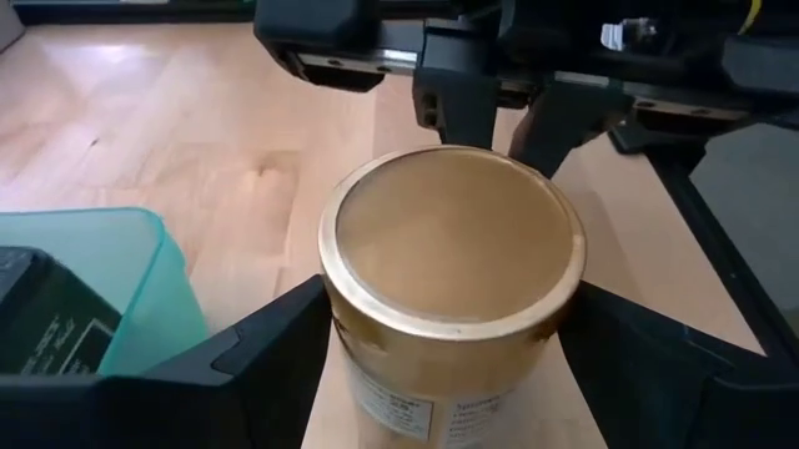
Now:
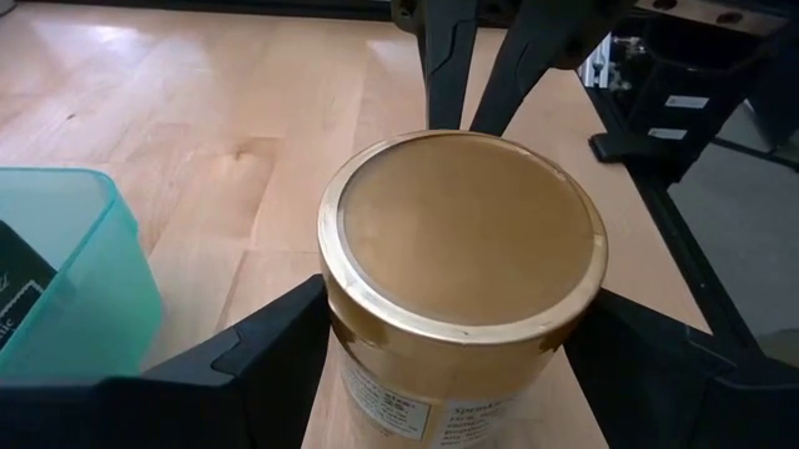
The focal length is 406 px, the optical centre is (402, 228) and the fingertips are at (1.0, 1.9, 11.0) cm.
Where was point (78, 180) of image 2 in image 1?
[127, 219]
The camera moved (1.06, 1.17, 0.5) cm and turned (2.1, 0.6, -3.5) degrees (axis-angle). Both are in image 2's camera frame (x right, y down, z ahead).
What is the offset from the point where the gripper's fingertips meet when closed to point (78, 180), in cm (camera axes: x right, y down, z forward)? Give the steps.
In image 1: (127, 219)
Lens distortion: small
Corrected for the turn = (127, 219) rotated by (-2.1, -0.6, 3.5) degrees = (122, 217)
Shift in x = 122 - 78 = 44 px
Pixels from centre = 122 - 402 = -280 px
Depth = (focal length * move right - pixels from centre * move ahead) / shift = (406 * 1.06 - (-280) * 0.5) / 44 = (430.36 - (-140)) / 44 = 570.36 / 44 = 13.0 cm
Right of the camera ~ -10.6 cm
Down from the camera ~ -1.6 cm
From the fingertips = (right, down, depth) - fingertips = (-10.6, -1.6, 13.0) - (1.0, 1.9, 11.0) = (-11.6, -3.5, 2.0) cm
If I closed now, would that point be between the fingertips? no
